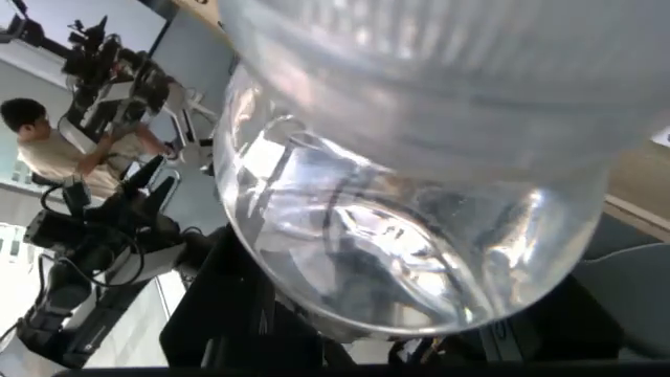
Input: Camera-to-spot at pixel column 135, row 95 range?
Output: 153 cm
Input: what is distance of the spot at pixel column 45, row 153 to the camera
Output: 282 cm
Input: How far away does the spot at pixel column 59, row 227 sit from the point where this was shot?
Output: 56 cm
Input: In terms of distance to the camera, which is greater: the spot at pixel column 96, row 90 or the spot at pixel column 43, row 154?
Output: the spot at pixel column 43, row 154
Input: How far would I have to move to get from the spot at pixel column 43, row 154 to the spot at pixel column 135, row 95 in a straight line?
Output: 199 cm
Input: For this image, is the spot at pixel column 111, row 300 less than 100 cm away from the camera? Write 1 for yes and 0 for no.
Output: 1
